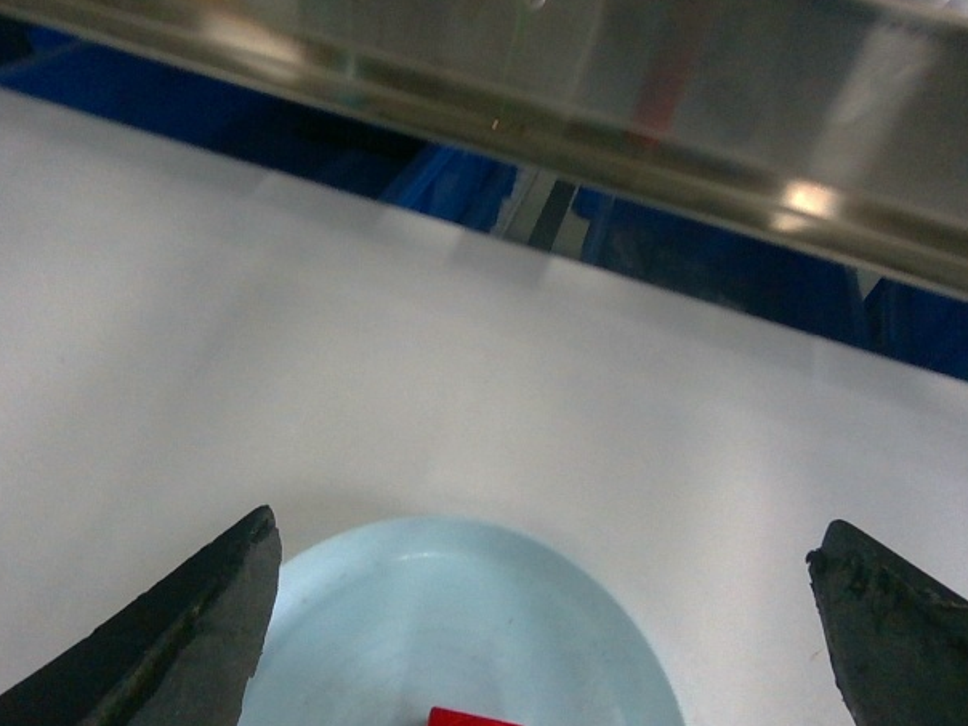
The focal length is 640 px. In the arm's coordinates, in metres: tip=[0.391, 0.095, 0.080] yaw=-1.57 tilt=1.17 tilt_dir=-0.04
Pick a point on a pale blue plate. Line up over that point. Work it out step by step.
Pale blue plate: pixel (403, 617)
Where the gripper would land: (463, 720)
Offset right in the image ≈ -0.026 m
Offset up in the image ≈ 0.036 m
Image right, in the arm's axes = (cos(yaw), sin(yaw)) = (cos(-1.57), sin(-1.57)) = (0.001, -1.000)
Image up, in the arm's axes = (-sin(yaw), cos(yaw)) = (1.000, 0.001)
Move = offset right × image right + offset up × image up = -0.026 × (0.001, -1.000) + 0.036 × (1.000, 0.001) = (0.036, 0.026) m
New position = tip + move = (0.391, 0.095) + (0.036, 0.026) = (0.427, 0.121) m
Distance to move = √(0.036² + 0.026²) = 0.044 m
Lined up before the move (within 0.02 m)? 0.044 ≥ 0.02, so no
